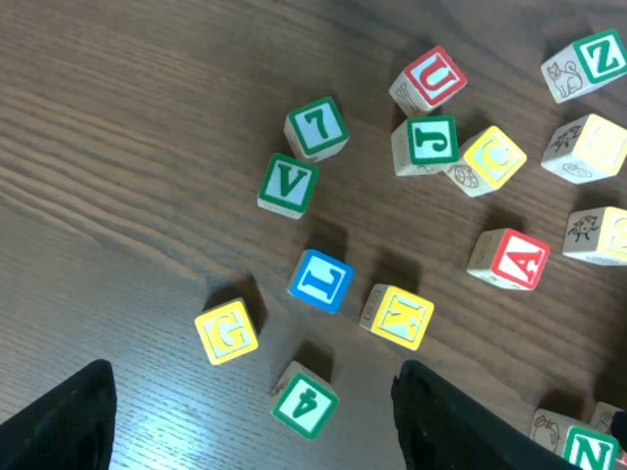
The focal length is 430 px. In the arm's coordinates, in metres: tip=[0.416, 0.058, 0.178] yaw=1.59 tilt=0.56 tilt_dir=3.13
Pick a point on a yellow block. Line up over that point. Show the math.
Yellow block: pixel (224, 324)
Spot straight below the gripper: (243, 321)
Offset right in the picture: about -0.012 m
Offset up in the picture: about -0.003 m
Picture right, in the arm's axes = (cos(yaw), sin(yaw)) = (cos(1.59), sin(1.59)) = (-0.019, 1.000)
Picture up, in the arm's axes = (-sin(yaw), cos(yaw)) = (-1.000, -0.019)
Move = offset right * picture right + offset up * picture up = -0.012 * (-0.019, 1.000) + (-0.003) * (-1.000, -0.019) = (0.003, -0.012) m
Goal = tip + move = (0.416, 0.058) + (0.003, -0.012) = (0.419, 0.046) m
Distance to move = sqrt(0.003^2 + (-0.012)^2) = 0.012 m
Lined up already (within 0.02 m)? 0.012 < 0.02, so yes
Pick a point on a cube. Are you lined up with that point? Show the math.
Cube: pixel (429, 82)
Spot straight below the gripper: (243, 321)
Offset right in the picture: about 0.112 m
Offset up in the picture: about 0.147 m
Picture right, in the arm's axes = (cos(yaw), sin(yaw)) = (cos(1.59), sin(1.59)) = (-0.019, 1.000)
Picture up, in the arm's axes = (-sin(yaw), cos(yaw)) = (-1.000, -0.019)
Move = offset right * picture right + offset up * picture up = 0.112 * (-0.019, 1.000) + 0.147 * (-1.000, -0.019) = (-0.149, 0.109) m
Goal = tip + move = (0.416, 0.058) + (-0.149, 0.109) = (0.267, 0.167) m
Distance to move = sqrt((-0.149)^2 + 0.109^2) = 0.185 m
Lined up (within 0.02 m)? 0.185 >= 0.02, so no
